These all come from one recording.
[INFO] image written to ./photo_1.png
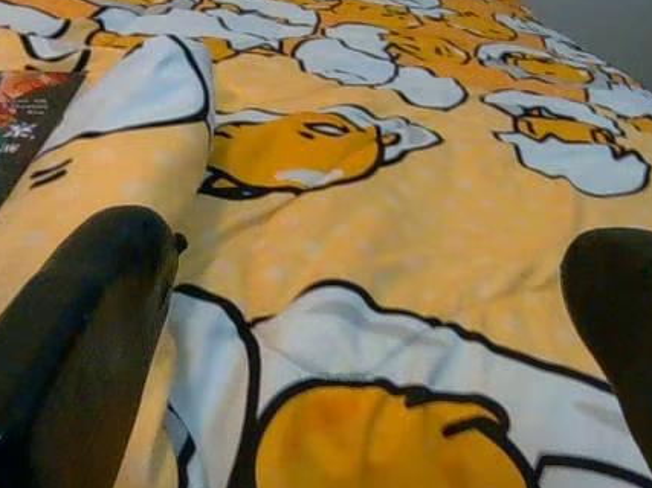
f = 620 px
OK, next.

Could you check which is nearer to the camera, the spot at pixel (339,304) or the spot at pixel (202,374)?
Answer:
spot at pixel (202,374)
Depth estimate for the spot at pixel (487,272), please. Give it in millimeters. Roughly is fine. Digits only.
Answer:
345
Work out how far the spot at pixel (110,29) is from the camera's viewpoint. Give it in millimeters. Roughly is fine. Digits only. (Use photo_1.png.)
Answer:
580
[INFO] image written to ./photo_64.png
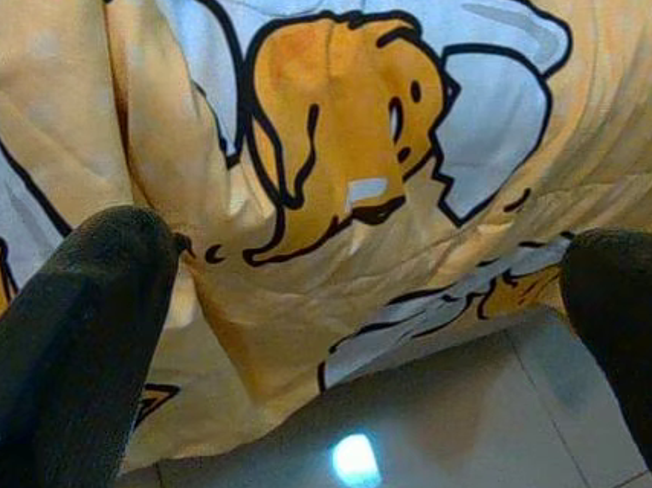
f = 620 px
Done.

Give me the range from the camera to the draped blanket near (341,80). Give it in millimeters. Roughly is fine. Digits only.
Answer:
321
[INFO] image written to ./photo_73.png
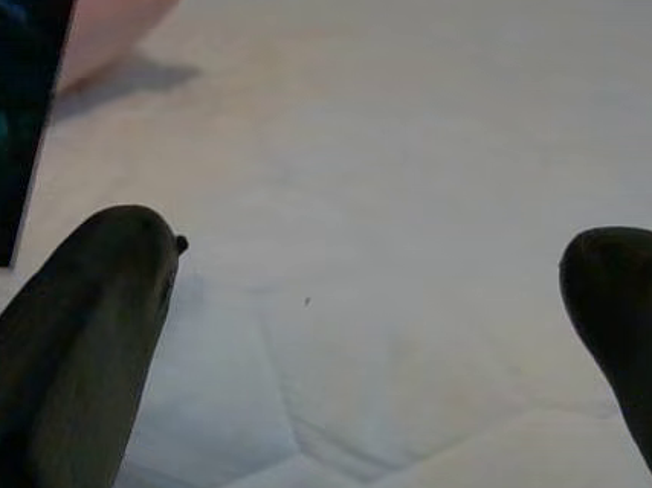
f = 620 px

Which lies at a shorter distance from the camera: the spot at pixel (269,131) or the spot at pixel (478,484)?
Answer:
spot at pixel (478,484)
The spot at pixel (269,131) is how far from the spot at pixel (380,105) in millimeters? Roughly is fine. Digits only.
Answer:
115
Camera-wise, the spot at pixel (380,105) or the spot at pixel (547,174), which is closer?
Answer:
spot at pixel (547,174)
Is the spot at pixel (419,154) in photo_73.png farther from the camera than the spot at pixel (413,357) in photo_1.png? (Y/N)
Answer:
Y
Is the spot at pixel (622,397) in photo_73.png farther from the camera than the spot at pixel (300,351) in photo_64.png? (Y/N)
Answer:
N
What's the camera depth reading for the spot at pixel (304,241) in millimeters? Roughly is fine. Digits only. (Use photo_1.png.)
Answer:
329
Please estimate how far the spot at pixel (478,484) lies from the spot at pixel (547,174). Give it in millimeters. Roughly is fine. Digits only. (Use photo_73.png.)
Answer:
272
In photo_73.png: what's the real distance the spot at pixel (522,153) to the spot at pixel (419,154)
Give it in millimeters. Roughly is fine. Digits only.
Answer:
87
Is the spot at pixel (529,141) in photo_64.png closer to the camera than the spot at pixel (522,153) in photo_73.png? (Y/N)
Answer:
Y
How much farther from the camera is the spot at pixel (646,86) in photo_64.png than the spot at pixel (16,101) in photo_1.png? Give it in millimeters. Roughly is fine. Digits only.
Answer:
66
